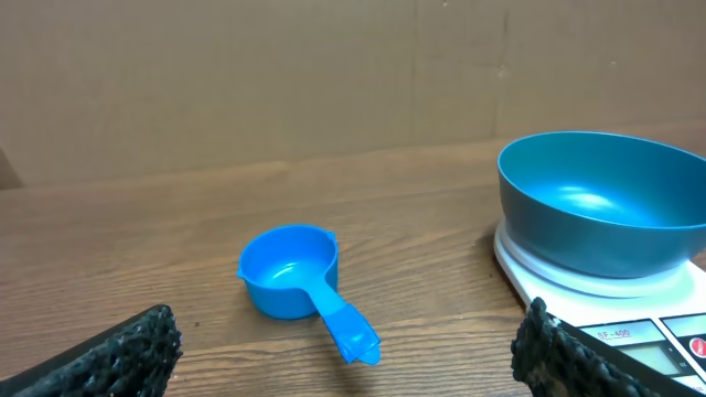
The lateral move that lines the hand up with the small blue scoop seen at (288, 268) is 0.065 metres to the left.
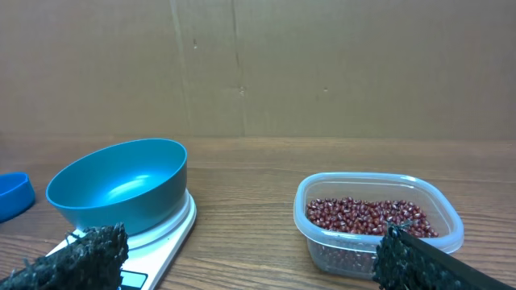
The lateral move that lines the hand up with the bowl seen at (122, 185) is 0.205 metres to the left.
